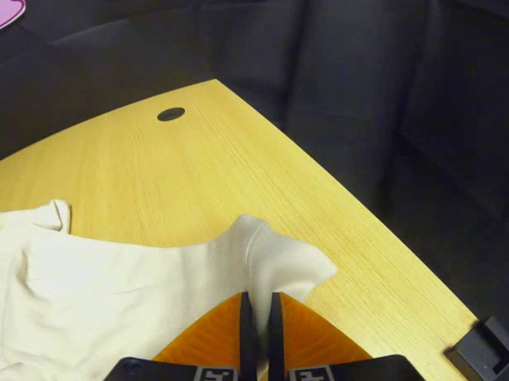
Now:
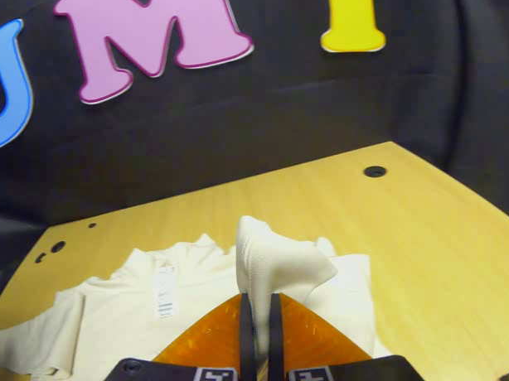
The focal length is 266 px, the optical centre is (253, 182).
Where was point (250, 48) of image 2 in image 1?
[23, 9]
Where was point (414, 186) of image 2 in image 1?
[192, 132]
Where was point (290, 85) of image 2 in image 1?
[65, 34]
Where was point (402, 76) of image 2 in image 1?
[215, 4]
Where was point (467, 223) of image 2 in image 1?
[234, 182]
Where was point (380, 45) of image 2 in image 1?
out of view
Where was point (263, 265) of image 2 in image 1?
moved
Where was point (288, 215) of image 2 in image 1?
[50, 178]
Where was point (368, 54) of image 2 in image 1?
out of view
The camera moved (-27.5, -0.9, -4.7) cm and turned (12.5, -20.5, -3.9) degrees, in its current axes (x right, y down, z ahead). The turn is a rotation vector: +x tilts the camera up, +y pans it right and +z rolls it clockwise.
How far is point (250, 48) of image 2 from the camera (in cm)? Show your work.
In image 1: (23, 9)
Lens distortion: too large to triangulate
Depth ≈ 47.7 cm
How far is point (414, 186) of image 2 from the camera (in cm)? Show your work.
In image 1: (192, 132)
Lens distortion: too large to triangulate
Depth ≈ 47.8 cm
